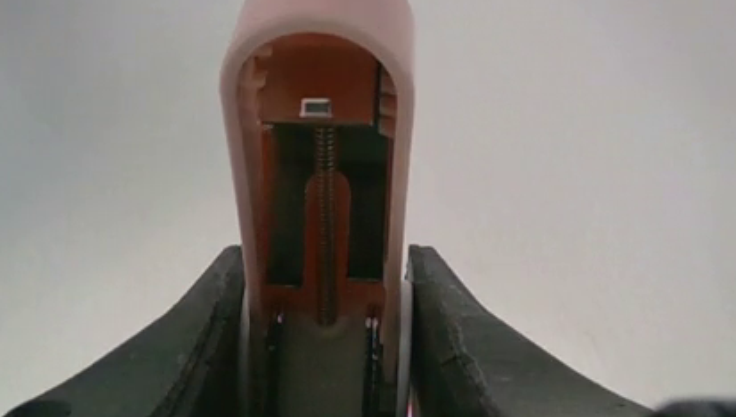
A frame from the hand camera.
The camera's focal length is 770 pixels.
Q: which is deeper point [362, 109] or point [89, 282]
A: It would be point [89, 282].
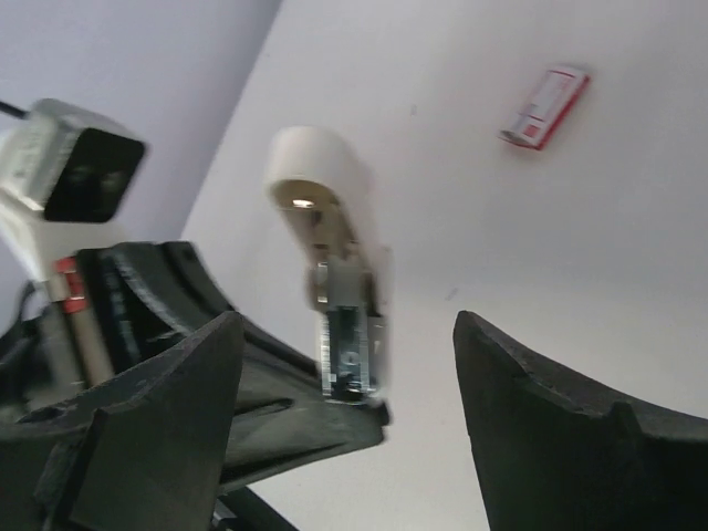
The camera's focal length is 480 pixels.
Q: which is deeper point [281, 55] or point [410, 470]
A: It would be point [281, 55].
